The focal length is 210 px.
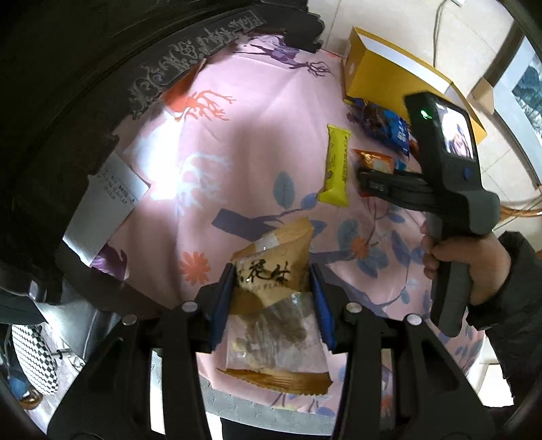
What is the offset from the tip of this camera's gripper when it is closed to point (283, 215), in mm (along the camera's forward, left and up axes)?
(99, -14, 36)

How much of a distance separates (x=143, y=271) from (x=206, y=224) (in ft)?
0.289

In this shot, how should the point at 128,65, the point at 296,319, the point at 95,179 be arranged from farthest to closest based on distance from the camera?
the point at 95,179, the point at 128,65, the point at 296,319

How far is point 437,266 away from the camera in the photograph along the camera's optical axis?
142mm

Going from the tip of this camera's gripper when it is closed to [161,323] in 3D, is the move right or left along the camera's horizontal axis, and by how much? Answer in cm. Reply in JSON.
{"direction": "left", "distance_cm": 4.3}

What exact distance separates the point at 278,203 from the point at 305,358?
7.00 inches

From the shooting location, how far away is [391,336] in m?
0.061

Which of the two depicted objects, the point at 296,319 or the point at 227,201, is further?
the point at 227,201

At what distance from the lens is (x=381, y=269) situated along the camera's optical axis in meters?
0.217

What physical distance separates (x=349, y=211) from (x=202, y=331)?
218 millimetres

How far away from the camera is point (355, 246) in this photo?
22.5cm

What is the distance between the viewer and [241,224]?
0.719 ft

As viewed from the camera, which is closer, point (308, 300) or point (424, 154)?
point (308, 300)

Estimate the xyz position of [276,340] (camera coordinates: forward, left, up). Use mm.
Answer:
(84, -3, -57)

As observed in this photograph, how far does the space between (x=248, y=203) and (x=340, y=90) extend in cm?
31.4

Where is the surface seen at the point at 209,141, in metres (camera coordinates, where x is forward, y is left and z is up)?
(0.247, 0.077, 0.095)

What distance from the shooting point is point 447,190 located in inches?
4.19

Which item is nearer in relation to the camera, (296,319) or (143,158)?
(296,319)

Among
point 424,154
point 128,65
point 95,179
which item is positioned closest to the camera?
point 424,154

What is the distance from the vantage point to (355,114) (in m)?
0.320

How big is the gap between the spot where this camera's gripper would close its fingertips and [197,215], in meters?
0.113

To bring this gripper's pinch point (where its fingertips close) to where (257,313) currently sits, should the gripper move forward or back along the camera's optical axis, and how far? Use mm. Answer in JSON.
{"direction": "back", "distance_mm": 38}

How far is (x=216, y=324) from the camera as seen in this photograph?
73 mm

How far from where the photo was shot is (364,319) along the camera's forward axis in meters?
0.066

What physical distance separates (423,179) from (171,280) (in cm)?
24.6

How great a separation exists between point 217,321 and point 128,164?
0.252m

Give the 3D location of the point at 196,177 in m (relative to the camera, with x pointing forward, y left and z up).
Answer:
(0.219, 0.082, 0.042)
